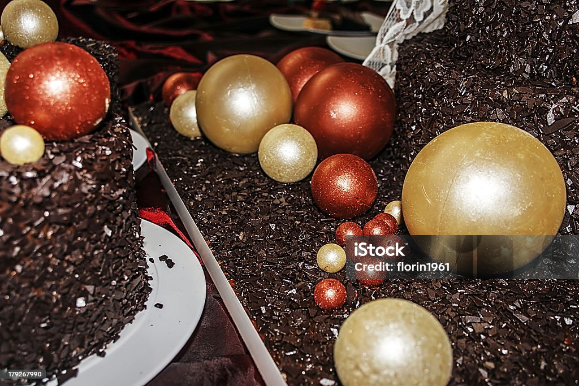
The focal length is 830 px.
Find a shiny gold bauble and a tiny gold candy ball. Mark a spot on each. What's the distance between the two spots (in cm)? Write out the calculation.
Shiny gold bauble: pixel (484, 197), depth ≈ 43.4 cm
Tiny gold candy ball: pixel (288, 153), depth ≈ 54.7 cm
Offset across the image ≈ 10.6 cm
Depth offset = 54.7 - 43.4 = 11.3 cm
Distance = sqrt(offset across the image^2 + depth offset^2) = sqrt(10.6^2 + 11.3^2) = 15.5 cm
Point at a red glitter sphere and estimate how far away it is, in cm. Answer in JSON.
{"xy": [57, 91], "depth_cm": 39.6}
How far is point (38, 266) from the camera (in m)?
0.40
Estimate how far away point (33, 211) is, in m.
0.39
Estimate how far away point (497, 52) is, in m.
0.50
